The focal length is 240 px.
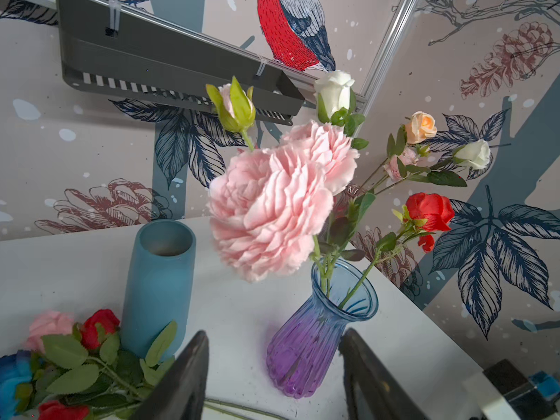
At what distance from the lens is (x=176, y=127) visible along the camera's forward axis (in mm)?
548

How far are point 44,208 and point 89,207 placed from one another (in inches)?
2.89

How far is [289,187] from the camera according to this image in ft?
0.39

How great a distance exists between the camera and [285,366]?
1.281 ft

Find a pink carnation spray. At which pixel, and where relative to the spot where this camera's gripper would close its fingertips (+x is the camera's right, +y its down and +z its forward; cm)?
(267, 210), offset (-0.3, -4.9, 2.2)

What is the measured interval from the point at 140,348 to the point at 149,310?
0.08 metres

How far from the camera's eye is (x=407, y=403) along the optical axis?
0.06 m

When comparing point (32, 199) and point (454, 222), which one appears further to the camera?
point (454, 222)

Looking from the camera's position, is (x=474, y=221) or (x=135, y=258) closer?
(x=135, y=258)

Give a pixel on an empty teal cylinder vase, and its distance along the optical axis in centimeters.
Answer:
[157, 287], 29.1 centimeters

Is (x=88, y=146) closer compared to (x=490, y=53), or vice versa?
(x=88, y=146)

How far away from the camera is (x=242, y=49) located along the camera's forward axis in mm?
536

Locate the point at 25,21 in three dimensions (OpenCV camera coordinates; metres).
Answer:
(-0.379, -0.261, 0.335)

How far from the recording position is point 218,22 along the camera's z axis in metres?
0.48

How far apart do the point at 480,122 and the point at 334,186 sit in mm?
659

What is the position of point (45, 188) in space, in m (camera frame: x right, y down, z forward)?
(-0.468, -0.040, 0.457)

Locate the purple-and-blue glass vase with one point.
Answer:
(310,349)

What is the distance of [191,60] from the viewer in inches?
17.34

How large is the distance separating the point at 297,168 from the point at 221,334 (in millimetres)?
423

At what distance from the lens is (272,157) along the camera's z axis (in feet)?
0.43
